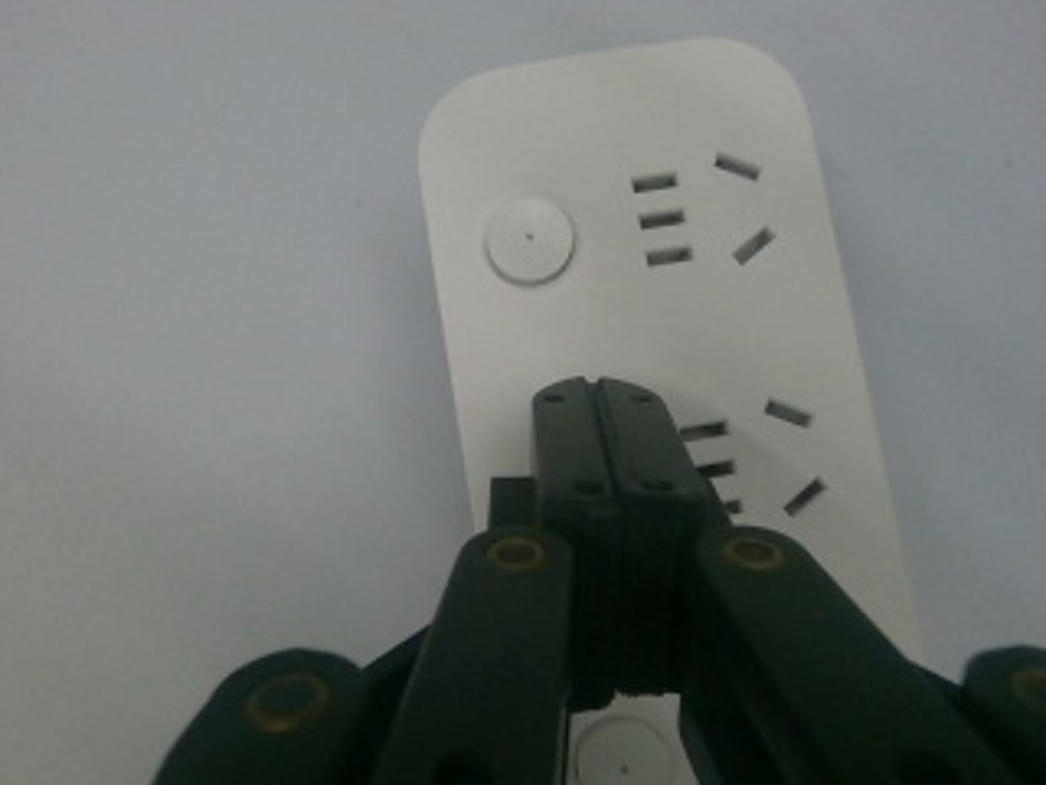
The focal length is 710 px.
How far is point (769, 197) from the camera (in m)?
0.12
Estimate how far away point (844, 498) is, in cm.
11.2
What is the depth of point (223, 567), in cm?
14.4
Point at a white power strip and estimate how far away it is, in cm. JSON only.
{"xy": [609, 197], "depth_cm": 11.6}
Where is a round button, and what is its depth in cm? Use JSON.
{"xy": [527, 243], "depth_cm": 11.5}
